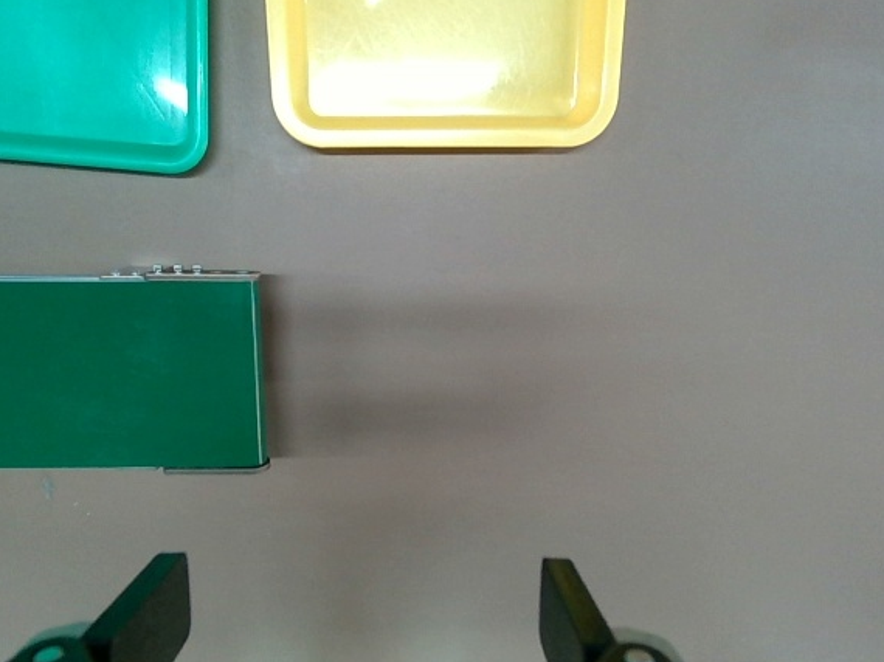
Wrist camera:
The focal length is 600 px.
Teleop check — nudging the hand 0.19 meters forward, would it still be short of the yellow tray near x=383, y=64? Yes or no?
yes
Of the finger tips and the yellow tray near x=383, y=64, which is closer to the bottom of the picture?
the finger tips
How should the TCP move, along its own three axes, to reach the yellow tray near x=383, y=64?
0.007 meters left, then 0.250 meters up, then 0.336 meters forward
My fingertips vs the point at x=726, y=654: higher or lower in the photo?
higher
